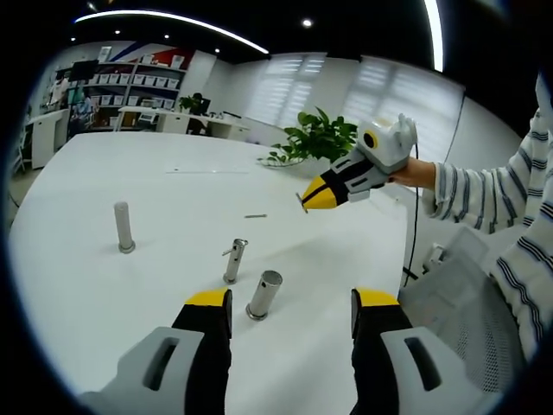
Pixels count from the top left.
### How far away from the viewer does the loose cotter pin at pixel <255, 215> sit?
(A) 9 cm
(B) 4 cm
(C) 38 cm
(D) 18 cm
(C) 38 cm

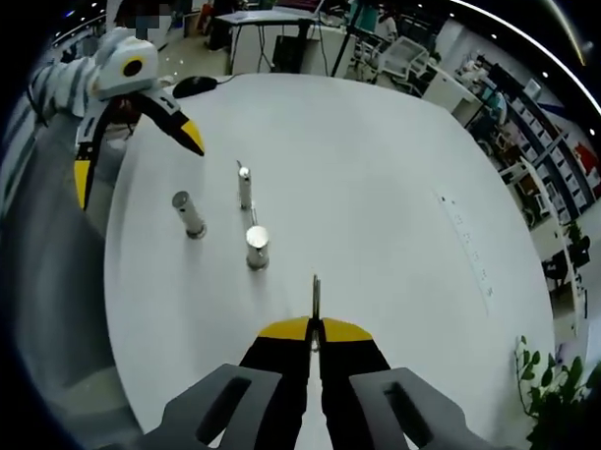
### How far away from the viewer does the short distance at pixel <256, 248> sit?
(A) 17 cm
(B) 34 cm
(A) 17 cm

